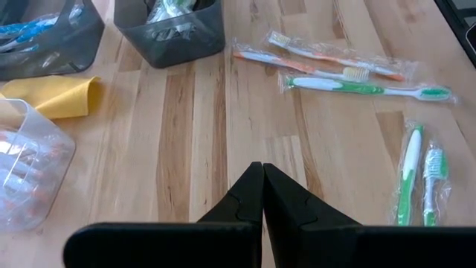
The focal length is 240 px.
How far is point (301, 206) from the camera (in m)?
0.066
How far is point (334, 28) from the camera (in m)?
0.358
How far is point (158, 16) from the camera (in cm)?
34.0
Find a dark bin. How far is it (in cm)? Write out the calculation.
Pixel: (166, 53)
Edge pixels: (123, 33), (224, 33)
Apparent span = 224 - 123 = 101 px
Physical span ≈ 13.2 cm
Depth = focal length * physical span / apparent span = 240 * 13.2 / 101 = 31.4 cm
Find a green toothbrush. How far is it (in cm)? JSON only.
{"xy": [439, 93], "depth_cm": 28.6}
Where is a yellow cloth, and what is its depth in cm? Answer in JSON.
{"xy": [53, 103], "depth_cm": 32.1}
